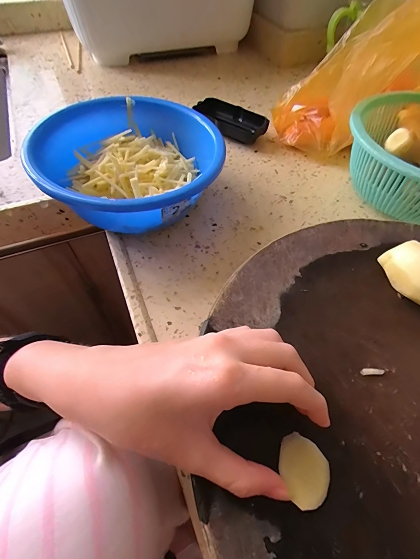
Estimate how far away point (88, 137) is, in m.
0.281
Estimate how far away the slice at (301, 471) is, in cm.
15.6
